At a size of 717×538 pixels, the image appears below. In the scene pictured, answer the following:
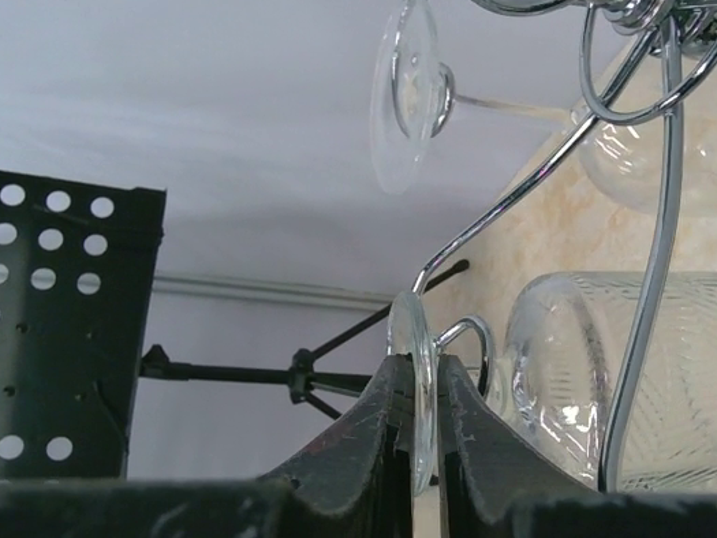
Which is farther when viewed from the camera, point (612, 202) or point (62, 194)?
point (62, 194)

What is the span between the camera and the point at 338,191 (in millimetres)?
842

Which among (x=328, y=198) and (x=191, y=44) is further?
(x=328, y=198)

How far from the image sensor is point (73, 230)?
681 millimetres

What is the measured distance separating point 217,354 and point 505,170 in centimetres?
54.3

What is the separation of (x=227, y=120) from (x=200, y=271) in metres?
0.356

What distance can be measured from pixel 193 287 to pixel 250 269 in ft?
0.316

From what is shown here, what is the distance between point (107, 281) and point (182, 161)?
0.640 feet

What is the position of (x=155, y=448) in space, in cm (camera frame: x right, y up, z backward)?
(-29.3, -26.2, -90.0)

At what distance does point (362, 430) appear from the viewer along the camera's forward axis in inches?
3.67

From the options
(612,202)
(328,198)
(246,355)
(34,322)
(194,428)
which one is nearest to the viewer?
(612,202)

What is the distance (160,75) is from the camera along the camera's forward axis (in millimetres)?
670

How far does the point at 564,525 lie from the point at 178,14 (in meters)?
0.655

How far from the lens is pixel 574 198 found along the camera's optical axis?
2.186 ft

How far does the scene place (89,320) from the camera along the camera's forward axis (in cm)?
66.2

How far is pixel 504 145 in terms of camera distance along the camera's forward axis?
0.758 meters

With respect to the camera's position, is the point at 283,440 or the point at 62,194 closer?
the point at 62,194

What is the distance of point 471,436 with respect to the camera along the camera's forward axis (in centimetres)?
9.0

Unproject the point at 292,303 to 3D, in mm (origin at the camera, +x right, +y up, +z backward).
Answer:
(-111, -61, -1063)

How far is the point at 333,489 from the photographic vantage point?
0.231 ft

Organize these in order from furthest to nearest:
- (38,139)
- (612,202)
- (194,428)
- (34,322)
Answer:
(194,428), (38,139), (34,322), (612,202)

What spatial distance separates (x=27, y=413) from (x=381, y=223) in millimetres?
507

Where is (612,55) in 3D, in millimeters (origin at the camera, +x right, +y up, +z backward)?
(280, 237, -623)
